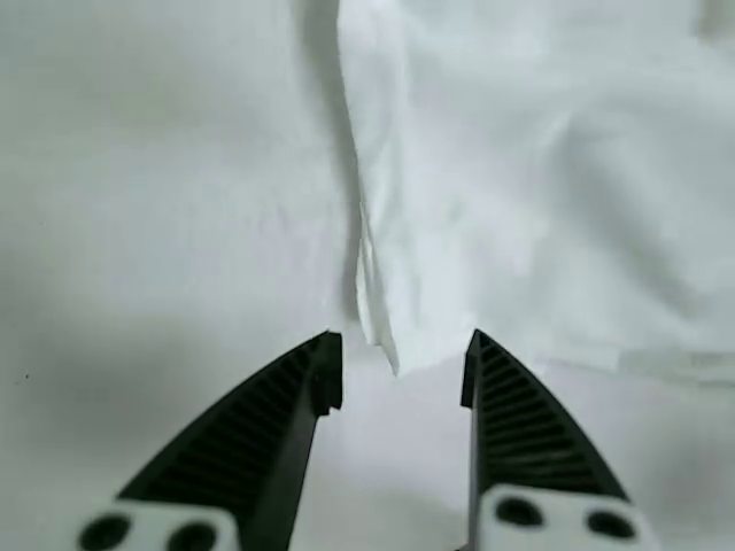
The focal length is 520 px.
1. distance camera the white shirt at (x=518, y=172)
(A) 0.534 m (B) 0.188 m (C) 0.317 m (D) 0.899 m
B
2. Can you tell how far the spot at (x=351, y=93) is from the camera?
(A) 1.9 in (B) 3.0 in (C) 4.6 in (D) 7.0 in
D
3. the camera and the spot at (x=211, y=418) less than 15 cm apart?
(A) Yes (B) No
A
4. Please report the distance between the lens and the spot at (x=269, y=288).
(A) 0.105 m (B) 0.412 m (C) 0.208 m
C
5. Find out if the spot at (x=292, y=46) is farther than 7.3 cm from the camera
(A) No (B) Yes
B
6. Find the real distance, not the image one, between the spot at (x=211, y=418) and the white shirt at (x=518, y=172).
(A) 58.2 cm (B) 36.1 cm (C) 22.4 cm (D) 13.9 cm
D
